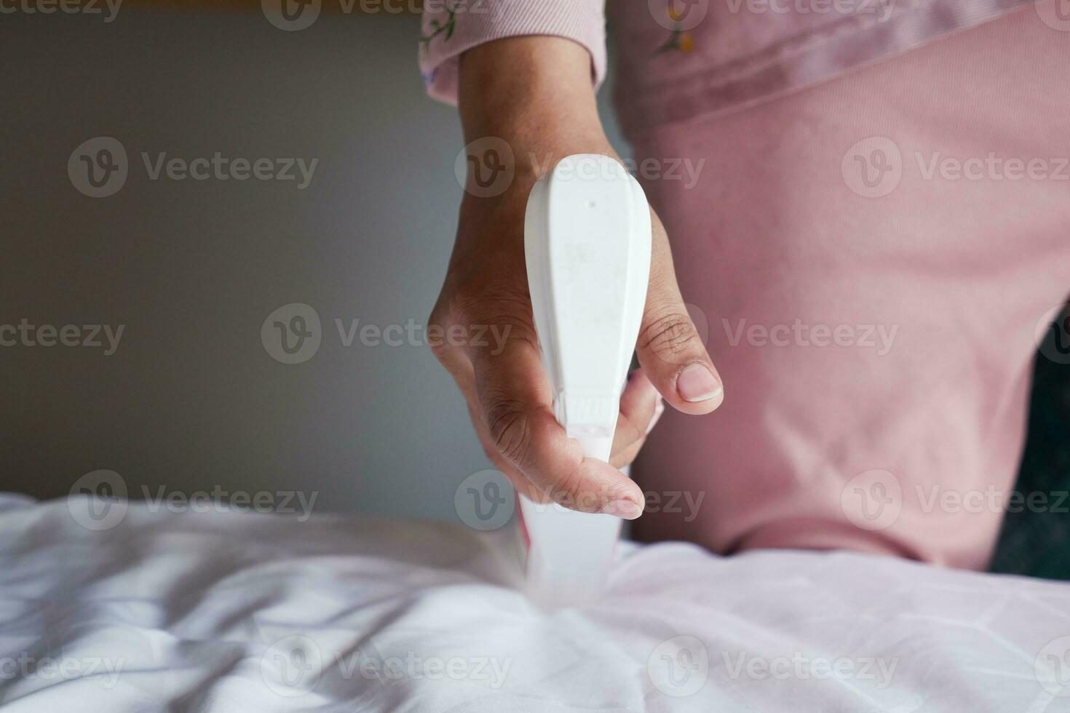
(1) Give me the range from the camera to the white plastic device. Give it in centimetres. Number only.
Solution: 38.2
